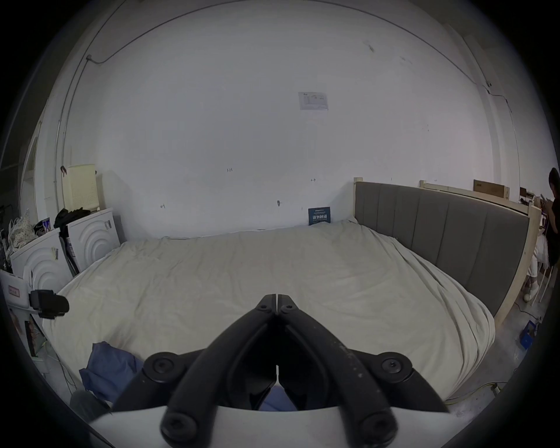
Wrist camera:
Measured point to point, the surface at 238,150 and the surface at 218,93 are 21 inches apart.
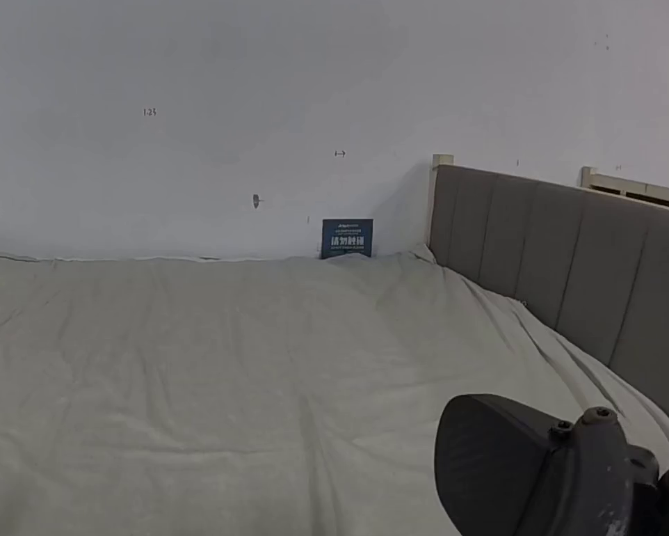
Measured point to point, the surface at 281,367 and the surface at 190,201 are 29 inches apart.
